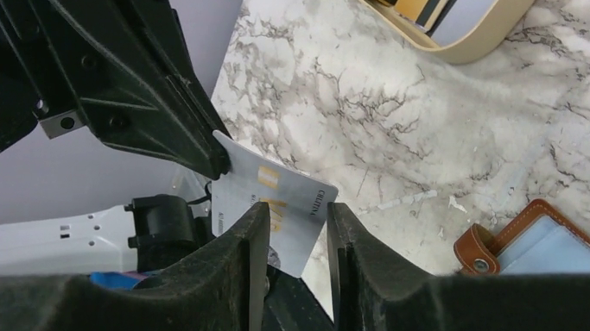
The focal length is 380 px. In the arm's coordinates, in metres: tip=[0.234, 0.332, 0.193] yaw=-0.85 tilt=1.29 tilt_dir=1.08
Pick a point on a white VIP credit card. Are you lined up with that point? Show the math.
White VIP credit card: at (258, 181)
Going straight down, the gripper lands at: (299, 208)
Gap right in the picture: about -0.006 m
Gap up in the picture: about 0.010 m
Picture right, in the arm's axes = (cos(yaw), sin(yaw)) = (cos(-0.85), sin(-0.85)) = (0.660, -0.751)
Picture up, in the arm's axes = (-sin(yaw), cos(yaw)) = (0.751, 0.660)
Move = gap right * picture right + gap up * picture up = -0.006 * (0.660, -0.751) + 0.010 * (0.751, 0.660) = (0.004, 0.011) m
New position = tip + move = (0.234, 0.332) + (0.004, 0.011) = (0.238, 0.343) m
Length of the move = sqrt(0.004^2 + 0.011^2) = 0.012 m
Lined up (within 0.02 m)? 0.012 < 0.02, so yes
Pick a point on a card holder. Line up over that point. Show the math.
Card holder: at (541, 246)
Going straight down, the gripper lands at: (299, 208)
Gap right in the picture: about 0.031 m
Gap up in the picture: about -0.014 m
Picture right, in the arm's axes = (cos(yaw), sin(yaw)) = (cos(-0.85), sin(-0.85)) = (0.660, -0.751)
Picture up, in the arm's axes = (-sin(yaw), cos(yaw)) = (0.751, 0.660)
Move = gap right * picture right + gap up * picture up = 0.031 * (0.660, -0.751) + (-0.014) * (0.751, 0.660) = (0.010, -0.033) m
New position = tip + move = (0.234, 0.332) + (0.010, -0.033) = (0.244, 0.299) m
Length of the move = sqrt(0.010^2 + (-0.033)^2) = 0.034 m
Lined up already (within 0.02 m)? 0.034 >= 0.02, so no
